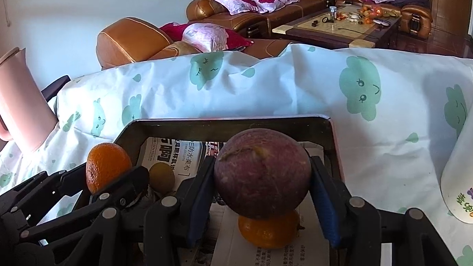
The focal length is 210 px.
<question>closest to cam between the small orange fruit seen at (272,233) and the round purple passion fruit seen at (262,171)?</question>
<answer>The round purple passion fruit</answer>
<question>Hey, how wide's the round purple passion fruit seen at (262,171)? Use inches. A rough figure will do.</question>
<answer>2 in</answer>
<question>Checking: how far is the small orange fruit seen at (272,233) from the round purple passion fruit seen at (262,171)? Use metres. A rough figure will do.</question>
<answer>0.05 m</answer>
